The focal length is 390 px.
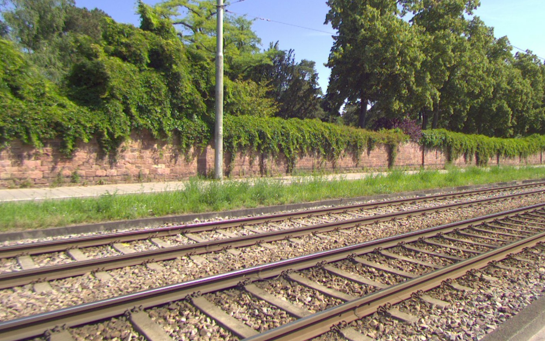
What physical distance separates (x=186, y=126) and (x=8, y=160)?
575 centimetres

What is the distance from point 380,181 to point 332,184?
88.8 inches

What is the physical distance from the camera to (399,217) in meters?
9.23

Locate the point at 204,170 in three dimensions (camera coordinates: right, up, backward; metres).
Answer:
(-2.62, 0.01, -15.28)

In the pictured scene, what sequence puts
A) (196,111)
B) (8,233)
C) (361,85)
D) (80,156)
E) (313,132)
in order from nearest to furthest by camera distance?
(8,233), (80,156), (196,111), (313,132), (361,85)

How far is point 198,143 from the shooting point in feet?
51.8

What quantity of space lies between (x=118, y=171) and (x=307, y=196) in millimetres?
6970

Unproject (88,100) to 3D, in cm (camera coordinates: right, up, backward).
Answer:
(-591, 218, -1283)

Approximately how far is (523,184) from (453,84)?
19.9 m

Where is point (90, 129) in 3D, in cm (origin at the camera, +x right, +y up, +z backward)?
(-583, 127, -1286)

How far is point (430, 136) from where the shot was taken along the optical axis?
27.2 meters

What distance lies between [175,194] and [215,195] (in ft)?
3.39

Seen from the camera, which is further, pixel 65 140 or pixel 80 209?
pixel 65 140

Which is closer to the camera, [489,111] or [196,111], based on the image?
[196,111]

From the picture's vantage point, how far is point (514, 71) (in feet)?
137

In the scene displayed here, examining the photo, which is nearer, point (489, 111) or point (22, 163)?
point (22, 163)

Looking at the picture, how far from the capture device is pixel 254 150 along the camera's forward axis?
17.5m

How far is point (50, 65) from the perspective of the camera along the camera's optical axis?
13565mm

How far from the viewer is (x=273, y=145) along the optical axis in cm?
1792

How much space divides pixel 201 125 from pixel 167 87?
1.84 meters

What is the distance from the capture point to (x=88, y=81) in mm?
12653

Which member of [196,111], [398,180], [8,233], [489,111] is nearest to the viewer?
[8,233]

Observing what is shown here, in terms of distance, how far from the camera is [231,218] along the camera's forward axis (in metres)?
8.10
